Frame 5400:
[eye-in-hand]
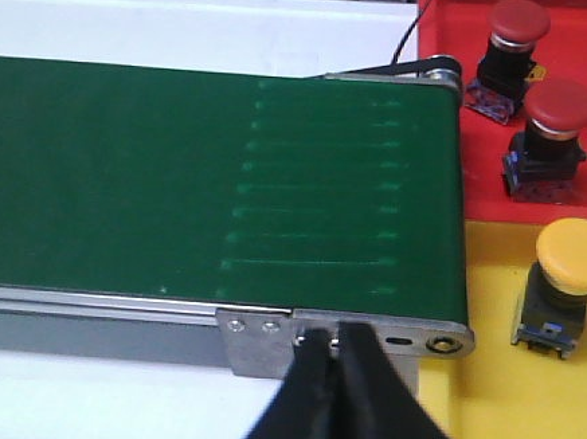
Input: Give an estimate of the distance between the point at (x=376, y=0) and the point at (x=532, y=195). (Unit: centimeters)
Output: 22.9 cm
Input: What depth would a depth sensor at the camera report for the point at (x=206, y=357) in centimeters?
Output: 35.8 cm
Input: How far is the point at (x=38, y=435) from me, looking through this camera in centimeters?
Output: 33.9 cm
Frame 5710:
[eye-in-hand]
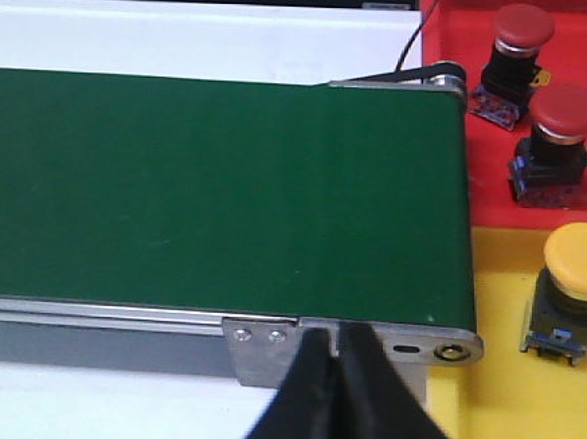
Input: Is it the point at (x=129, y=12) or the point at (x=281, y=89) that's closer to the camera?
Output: The point at (x=281, y=89)
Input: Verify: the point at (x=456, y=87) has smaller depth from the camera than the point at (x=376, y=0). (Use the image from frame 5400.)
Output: Yes
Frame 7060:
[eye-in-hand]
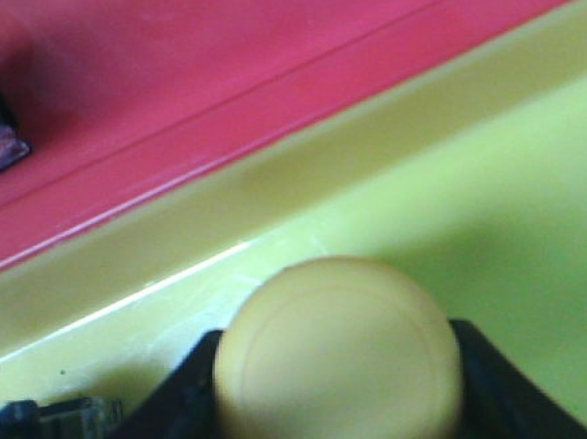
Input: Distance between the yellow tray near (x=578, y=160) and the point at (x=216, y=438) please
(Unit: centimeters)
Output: 12.5 cm
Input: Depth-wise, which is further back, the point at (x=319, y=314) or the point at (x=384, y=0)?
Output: The point at (x=384, y=0)
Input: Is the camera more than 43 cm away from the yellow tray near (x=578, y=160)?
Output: No
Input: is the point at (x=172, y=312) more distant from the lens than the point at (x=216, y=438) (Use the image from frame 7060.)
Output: Yes
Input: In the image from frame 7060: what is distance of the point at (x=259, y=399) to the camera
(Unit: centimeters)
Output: 9.3 cm
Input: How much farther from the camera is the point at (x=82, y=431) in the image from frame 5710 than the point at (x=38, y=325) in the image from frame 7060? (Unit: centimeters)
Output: 15.9 cm
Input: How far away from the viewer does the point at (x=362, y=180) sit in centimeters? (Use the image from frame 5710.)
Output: 33.4 cm
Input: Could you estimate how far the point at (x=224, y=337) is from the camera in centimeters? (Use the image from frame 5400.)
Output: 31.5 cm
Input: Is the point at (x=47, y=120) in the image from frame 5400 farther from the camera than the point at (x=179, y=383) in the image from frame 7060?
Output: Yes
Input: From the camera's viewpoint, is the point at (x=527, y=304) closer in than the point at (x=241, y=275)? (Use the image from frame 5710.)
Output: No
